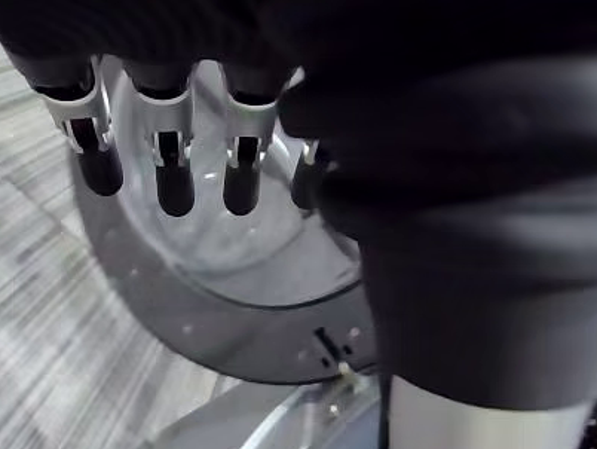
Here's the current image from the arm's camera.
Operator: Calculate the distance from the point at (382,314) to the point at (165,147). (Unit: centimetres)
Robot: approximately 11.7cm
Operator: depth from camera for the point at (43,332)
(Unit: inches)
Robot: approximately 21.8in
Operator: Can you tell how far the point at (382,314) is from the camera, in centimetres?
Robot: approximately 7.0cm
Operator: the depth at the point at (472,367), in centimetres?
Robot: approximately 6.3cm
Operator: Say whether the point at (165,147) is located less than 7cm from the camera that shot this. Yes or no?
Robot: no
